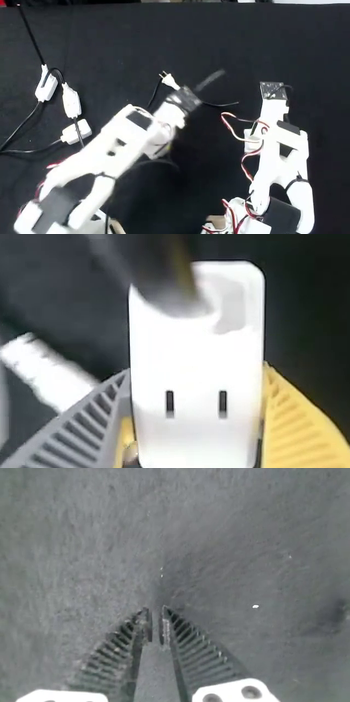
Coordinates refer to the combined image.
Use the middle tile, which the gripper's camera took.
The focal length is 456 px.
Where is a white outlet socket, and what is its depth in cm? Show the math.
Position in the image: (197, 380)
Endpoints: (131, 377), (260, 377)
Size in pixels = 260 - 131 = 129 px
Actual size: about 3.1 cm
Depth = focal length * actual size / size in pixels = 456 * 3.1 / 129 = 11.0 cm
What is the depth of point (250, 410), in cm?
11.1
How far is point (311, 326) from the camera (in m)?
0.149
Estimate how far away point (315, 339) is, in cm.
15.0
